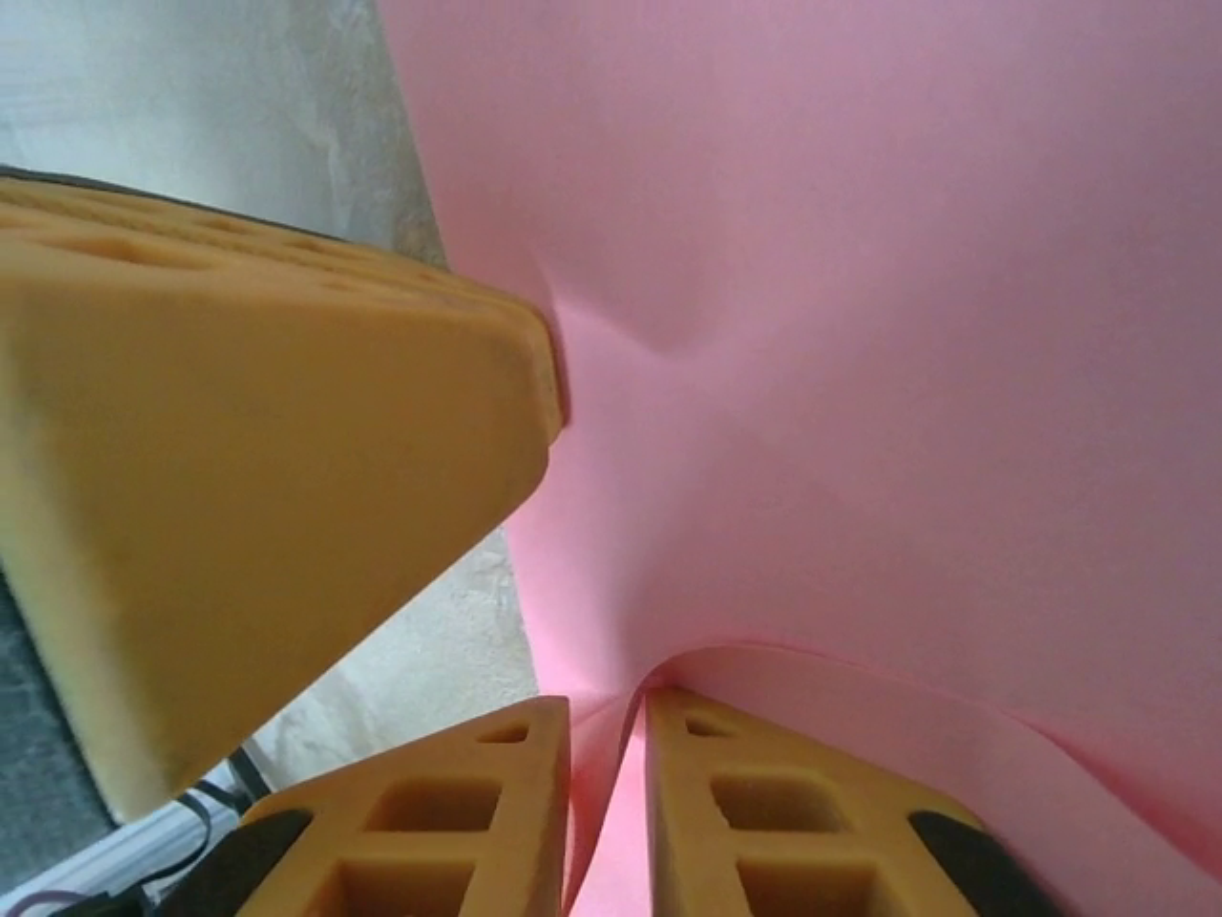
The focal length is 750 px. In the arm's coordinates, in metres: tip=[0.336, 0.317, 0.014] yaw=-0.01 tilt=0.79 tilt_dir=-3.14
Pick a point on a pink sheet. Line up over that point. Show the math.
Pink sheet: pixel (871, 262)
Going straight down, the gripper lands at: (621, 718)
Error right in the picture ≈ 0.023 m
Error up in the picture ≈ 0.061 m
Picture right, in the arm's axes = (cos(yaw), sin(yaw)) = (cos(-0.01), sin(-0.01)) = (1.000, -0.010)
Picture up, in the arm's axes = (-sin(yaw), cos(yaw)) = (0.010, 1.000)
Move = error right * picture right + error up * picture up = 0.023 * (1.000, -0.010) + 0.061 * (0.010, 1.000) = (0.024, 0.061) m
Goal = tip + move = (0.336, 0.317) + (0.024, 0.061) = (0.360, 0.378) m
Distance to move = sqrt(0.024^2 + 0.061^2) = 0.066 m
Lined up before moving (within 0.02 m)? 0.066 >= 0.02, so no
